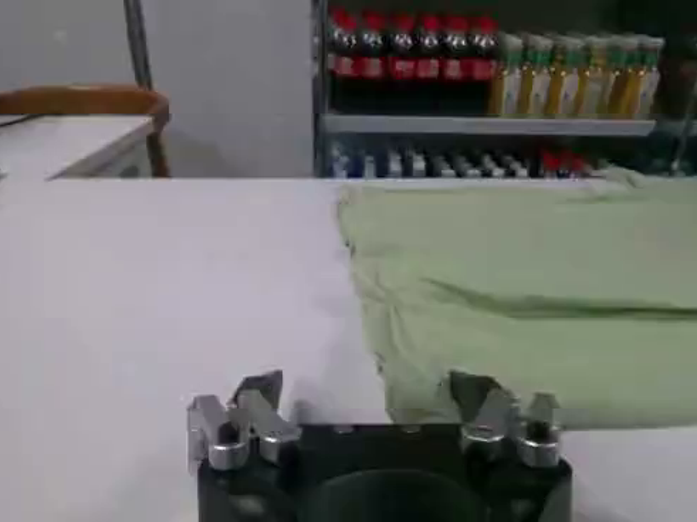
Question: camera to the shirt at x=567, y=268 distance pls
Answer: 36.7 centimetres.

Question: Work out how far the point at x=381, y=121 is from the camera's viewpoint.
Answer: I'd estimate 121.2 centimetres.

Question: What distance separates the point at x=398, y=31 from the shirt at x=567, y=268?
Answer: 100.4 centimetres or so.

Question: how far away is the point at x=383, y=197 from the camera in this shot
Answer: About 49.9 centimetres from the camera.

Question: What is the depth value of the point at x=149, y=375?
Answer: 25.0 centimetres, roughly.

